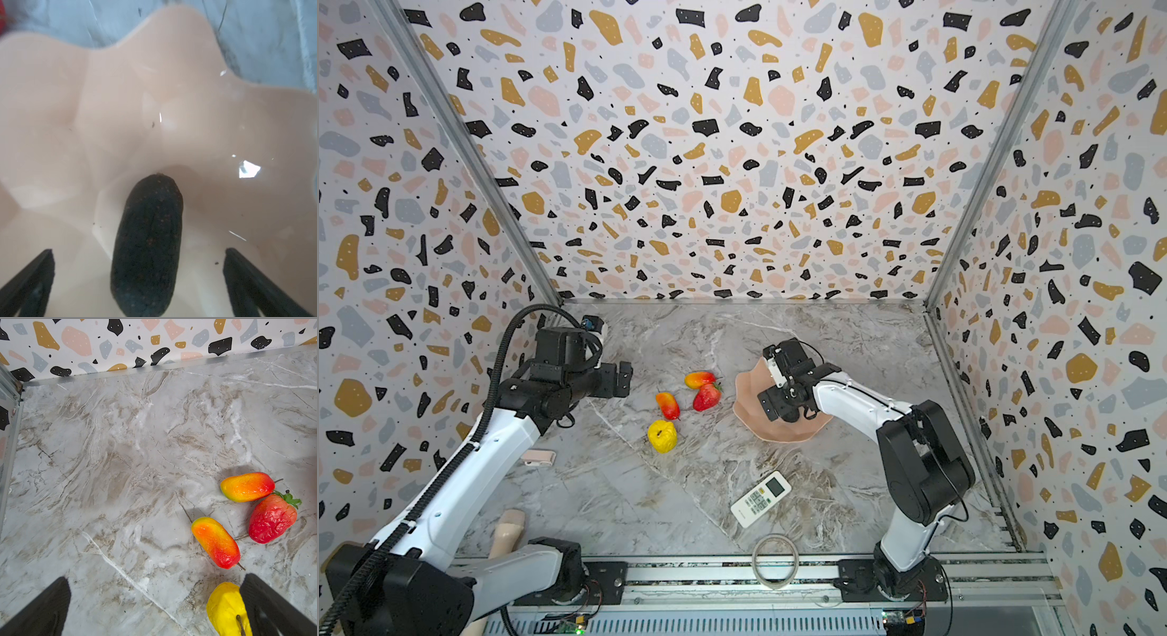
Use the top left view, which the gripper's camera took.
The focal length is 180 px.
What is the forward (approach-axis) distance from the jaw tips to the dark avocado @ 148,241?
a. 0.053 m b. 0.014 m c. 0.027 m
b. 0.014 m
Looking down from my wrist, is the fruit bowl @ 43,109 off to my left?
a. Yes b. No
a. Yes
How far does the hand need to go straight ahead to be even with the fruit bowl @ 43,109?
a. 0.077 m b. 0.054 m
b. 0.054 m
